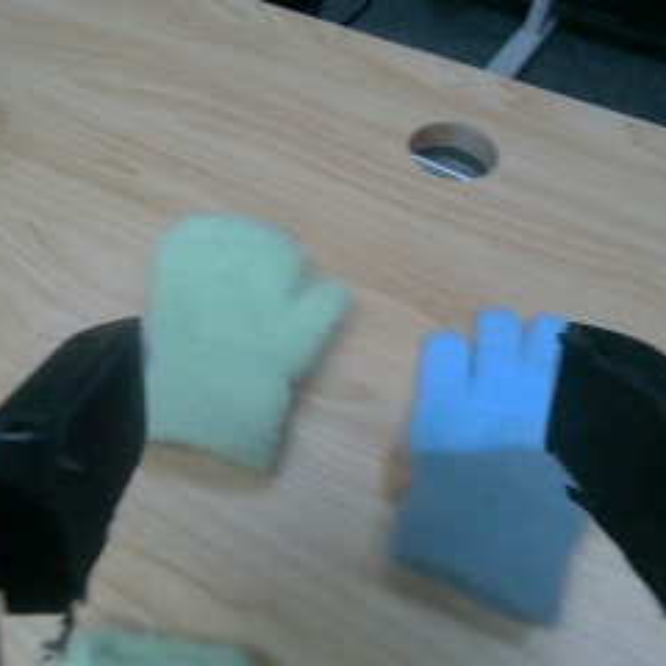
If the plain green mitten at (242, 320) stays put and the blue glove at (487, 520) is nudged so they touch, which way is the blue glove nudged, left or right, as the camera sees it?
Left.
Suppose the blue glove gets bumped leftward in the photo. Does that move it toward the centre?
Yes.
Measuring in pixels up from the bottom edge of the photo, is the blue glove at a greater height than the plain green mitten?
No.
